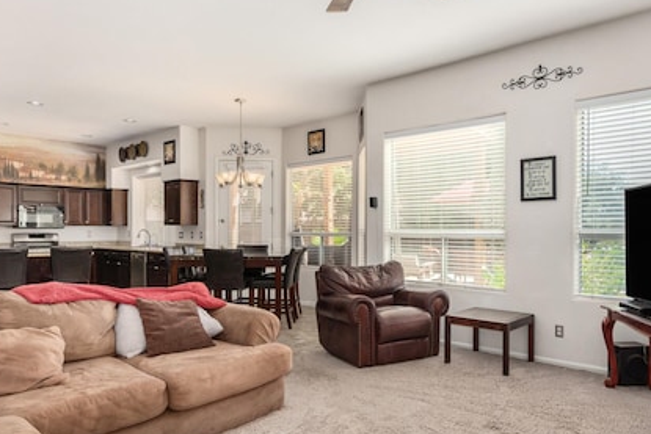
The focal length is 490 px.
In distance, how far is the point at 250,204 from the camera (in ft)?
25.7

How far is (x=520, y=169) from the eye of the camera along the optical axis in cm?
436

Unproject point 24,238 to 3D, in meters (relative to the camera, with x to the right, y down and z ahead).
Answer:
(-5.10, 0.39, 8.68)

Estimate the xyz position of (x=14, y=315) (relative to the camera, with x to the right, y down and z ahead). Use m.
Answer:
(-1.65, 0.53, 2.70)

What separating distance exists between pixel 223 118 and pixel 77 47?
9.49 ft

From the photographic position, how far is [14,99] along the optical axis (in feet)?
21.1

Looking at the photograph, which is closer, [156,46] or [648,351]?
[648,351]

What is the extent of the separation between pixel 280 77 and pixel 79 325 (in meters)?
3.46

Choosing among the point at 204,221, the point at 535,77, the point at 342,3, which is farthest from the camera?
the point at 204,221

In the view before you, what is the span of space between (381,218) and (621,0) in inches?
115

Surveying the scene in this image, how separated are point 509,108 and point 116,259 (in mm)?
5997

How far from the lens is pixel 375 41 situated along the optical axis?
435 cm

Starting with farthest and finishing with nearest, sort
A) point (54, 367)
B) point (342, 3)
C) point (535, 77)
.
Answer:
1. point (535, 77)
2. point (342, 3)
3. point (54, 367)

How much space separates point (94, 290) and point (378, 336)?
2.20 metres

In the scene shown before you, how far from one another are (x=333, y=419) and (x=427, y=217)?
2.69 m

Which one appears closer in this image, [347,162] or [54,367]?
[54,367]

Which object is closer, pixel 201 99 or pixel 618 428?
pixel 618 428

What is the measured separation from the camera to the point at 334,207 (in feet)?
23.5

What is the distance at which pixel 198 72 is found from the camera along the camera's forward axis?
5.35 m

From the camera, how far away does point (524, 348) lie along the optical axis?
4304 millimetres

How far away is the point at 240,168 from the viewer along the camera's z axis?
658 centimetres

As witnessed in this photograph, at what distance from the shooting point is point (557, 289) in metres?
4.10

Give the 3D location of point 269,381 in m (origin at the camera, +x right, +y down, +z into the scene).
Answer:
(-0.34, 1.01, 2.98)
